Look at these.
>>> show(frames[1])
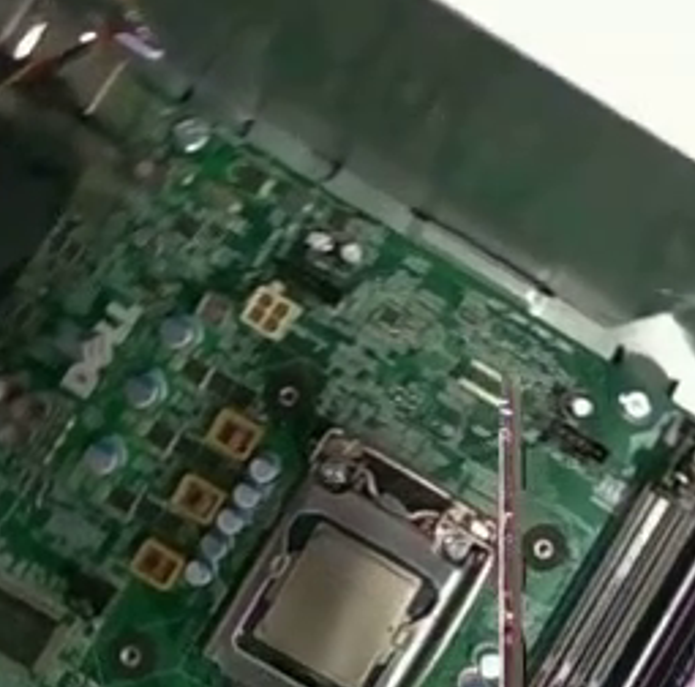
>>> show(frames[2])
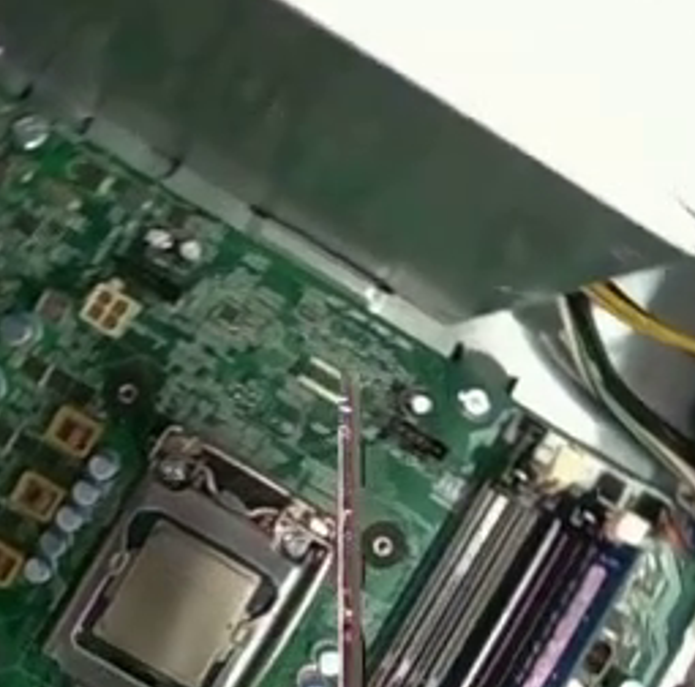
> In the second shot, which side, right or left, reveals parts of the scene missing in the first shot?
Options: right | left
right
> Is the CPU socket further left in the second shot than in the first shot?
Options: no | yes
yes
